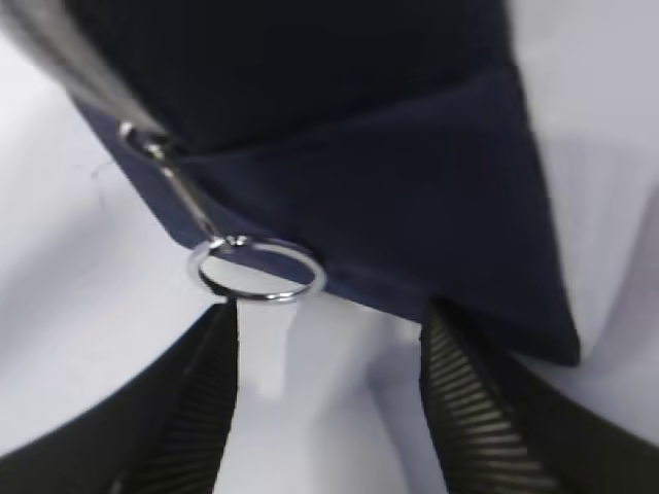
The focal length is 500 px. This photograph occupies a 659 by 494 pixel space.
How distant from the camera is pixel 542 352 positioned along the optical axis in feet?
0.445

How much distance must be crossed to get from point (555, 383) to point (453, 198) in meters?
0.076

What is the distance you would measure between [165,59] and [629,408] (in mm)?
132

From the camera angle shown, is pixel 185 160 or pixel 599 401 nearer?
pixel 185 160

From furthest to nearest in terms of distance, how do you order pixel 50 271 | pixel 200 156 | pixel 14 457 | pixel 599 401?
pixel 50 271 → pixel 599 401 → pixel 200 156 → pixel 14 457

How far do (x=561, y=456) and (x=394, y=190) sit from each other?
47mm

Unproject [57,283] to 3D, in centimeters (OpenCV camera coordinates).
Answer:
(-11.6, 2.3, 21.6)

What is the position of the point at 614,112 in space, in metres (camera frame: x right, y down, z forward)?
(0.101, -0.042, 0.183)

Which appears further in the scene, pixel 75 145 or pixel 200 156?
pixel 75 145

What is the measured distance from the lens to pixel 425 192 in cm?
9.0

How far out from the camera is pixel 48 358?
0.635ft

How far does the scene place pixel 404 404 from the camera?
5.69 inches

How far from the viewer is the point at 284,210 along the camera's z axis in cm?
10.1

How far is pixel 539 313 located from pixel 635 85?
0.118 m

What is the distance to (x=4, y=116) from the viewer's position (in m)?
0.316

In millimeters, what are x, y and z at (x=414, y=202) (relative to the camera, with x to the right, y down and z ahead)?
(15, -5, 92)

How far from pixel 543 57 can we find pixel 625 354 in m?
0.126

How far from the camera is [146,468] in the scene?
64 mm

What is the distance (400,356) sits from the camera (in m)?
0.153

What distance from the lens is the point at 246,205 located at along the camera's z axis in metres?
0.101

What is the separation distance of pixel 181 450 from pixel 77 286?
0.508ft

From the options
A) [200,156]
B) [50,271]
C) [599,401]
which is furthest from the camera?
[50,271]

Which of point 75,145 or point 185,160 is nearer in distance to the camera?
point 185,160
